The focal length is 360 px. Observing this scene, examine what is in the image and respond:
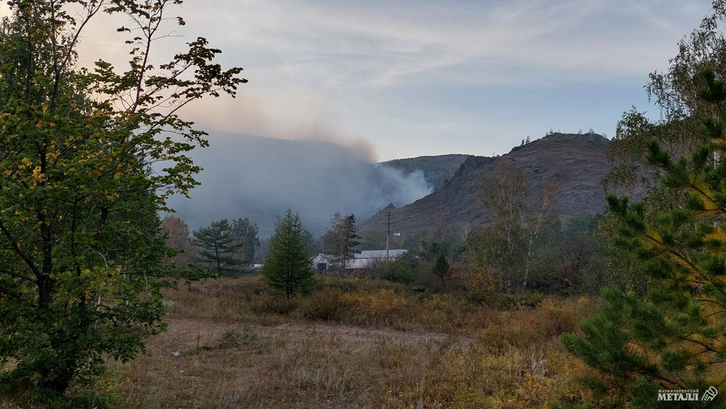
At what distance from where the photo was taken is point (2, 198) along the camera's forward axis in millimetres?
3879

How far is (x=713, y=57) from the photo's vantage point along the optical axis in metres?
12.9

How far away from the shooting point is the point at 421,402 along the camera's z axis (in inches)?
250

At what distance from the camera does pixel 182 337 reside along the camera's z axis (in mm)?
12016

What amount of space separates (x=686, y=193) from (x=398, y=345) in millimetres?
8863

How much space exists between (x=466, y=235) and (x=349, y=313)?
38238 mm

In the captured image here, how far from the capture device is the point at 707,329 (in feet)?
11.0

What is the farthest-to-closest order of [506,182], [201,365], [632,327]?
[506,182]
[201,365]
[632,327]

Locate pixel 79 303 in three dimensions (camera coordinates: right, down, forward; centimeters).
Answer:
(-364, 127, 463)

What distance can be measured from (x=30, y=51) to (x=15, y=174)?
190 centimetres

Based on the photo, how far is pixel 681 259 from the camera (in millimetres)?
3555

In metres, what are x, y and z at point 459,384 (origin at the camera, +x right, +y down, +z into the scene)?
(1.86, 3.48, 6.95)

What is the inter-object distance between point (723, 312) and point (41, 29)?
8.75 meters

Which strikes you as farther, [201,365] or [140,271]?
[201,365]

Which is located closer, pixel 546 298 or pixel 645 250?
pixel 645 250

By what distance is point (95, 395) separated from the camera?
17.7 feet

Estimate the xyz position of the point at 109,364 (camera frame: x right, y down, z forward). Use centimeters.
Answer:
(-600, 378, 853)

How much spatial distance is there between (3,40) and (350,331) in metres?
12.6

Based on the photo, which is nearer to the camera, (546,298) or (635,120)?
(635,120)

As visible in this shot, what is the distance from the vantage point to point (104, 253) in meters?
5.04

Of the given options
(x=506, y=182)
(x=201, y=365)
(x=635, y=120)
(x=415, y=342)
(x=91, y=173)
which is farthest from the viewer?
(x=506, y=182)

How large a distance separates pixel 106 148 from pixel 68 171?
711mm

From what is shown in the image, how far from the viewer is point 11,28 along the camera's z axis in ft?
34.7
